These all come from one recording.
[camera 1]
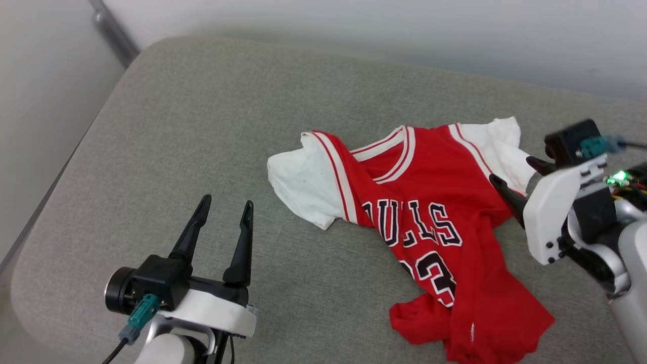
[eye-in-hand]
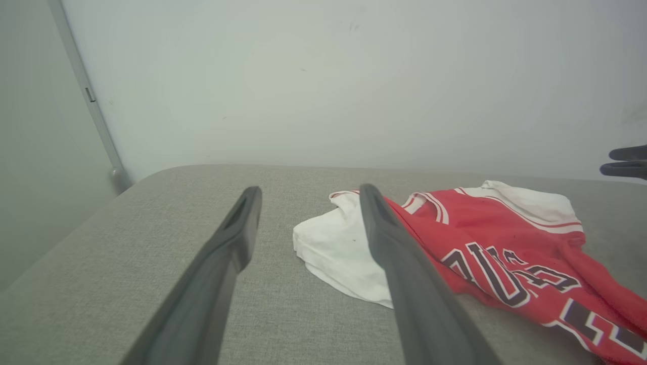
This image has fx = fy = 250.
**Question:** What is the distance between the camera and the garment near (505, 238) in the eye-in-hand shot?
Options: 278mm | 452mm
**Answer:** 278mm

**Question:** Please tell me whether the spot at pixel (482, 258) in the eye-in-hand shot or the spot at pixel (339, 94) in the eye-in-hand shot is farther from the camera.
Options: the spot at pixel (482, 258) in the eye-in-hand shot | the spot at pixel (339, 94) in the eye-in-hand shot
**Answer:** the spot at pixel (339, 94) in the eye-in-hand shot

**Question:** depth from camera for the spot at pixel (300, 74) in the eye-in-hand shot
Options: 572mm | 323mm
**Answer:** 572mm

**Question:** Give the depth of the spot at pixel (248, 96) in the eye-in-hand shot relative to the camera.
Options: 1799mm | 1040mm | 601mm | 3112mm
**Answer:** 601mm

